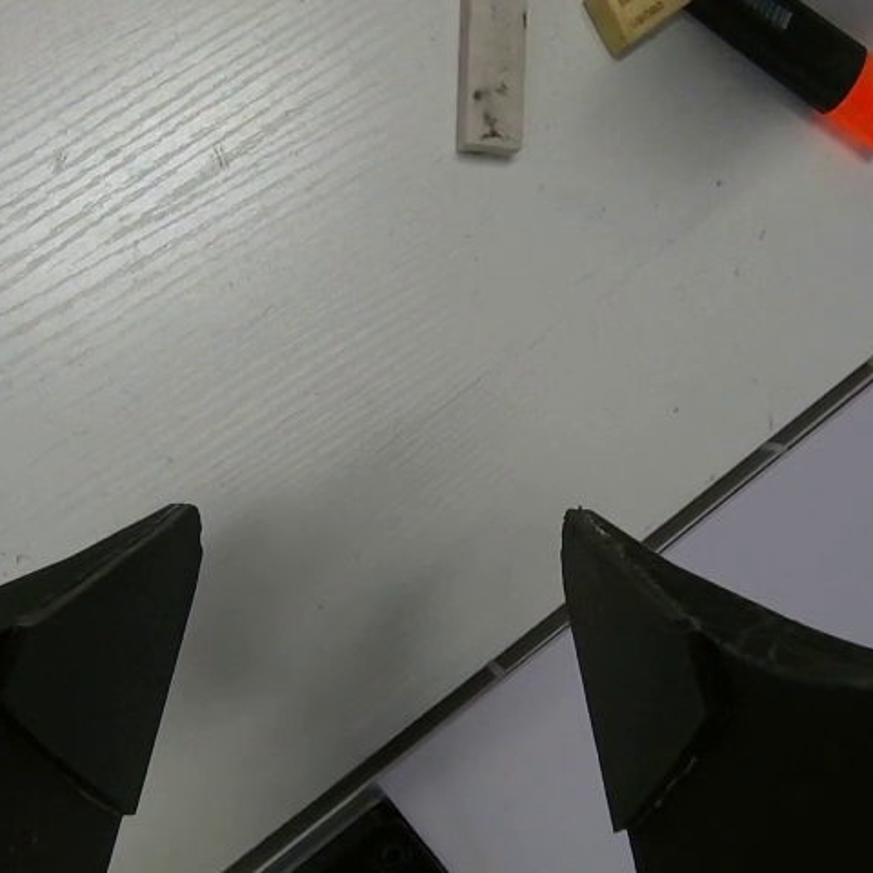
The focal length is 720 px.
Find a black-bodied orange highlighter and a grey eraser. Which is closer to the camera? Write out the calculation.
Black-bodied orange highlighter: pixel (817, 62), depth ≈ 26.5 cm
Grey eraser: pixel (490, 75), depth ≈ 23.8 cm
Comparison: 23.8 < 26.5
Answer: grey eraser
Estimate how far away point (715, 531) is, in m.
0.291
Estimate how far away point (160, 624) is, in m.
0.129
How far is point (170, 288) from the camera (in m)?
0.228
